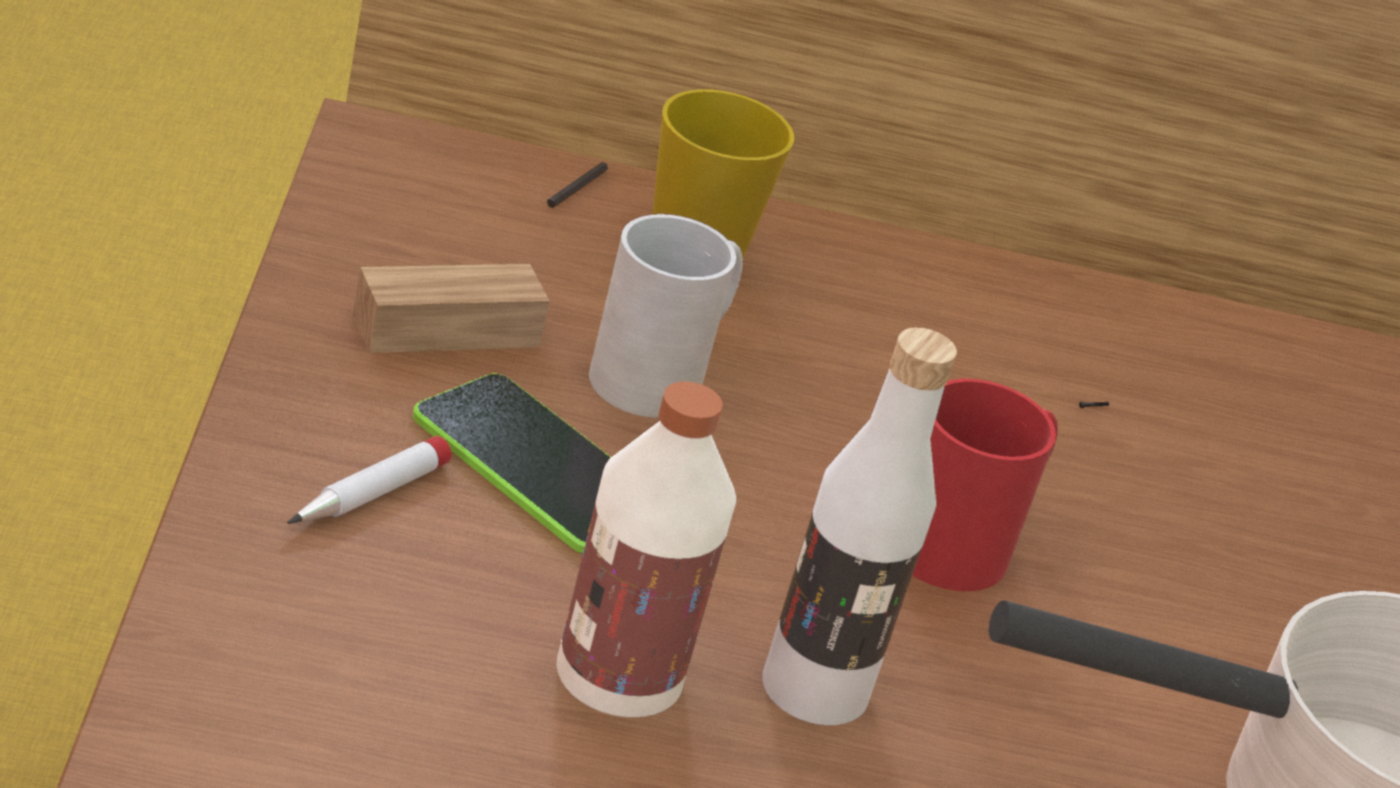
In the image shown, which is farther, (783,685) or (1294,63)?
(1294,63)

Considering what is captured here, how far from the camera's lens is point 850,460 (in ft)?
4.312

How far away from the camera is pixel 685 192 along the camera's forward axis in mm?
1673

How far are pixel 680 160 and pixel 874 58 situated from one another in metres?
0.439

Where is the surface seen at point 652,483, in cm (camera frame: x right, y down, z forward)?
(-2.4, 4.5, 128.6)

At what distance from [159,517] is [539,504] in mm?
1210

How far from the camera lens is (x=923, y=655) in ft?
4.772

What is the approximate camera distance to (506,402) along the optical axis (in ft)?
5.083

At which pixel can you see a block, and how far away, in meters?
(450,307), 1.575 meters

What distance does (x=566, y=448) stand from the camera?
1.525 meters

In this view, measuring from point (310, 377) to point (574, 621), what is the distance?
0.285m

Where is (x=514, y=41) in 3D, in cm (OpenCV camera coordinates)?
(-14.9, -28.3, 206.8)

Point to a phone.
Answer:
(521, 451)

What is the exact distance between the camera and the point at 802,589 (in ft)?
4.444

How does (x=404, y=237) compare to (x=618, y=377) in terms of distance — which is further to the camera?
(x=404, y=237)

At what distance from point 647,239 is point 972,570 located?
287mm

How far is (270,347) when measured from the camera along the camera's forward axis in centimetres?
155.6

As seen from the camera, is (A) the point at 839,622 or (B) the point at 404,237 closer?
(A) the point at 839,622

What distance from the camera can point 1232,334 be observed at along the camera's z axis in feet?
5.969
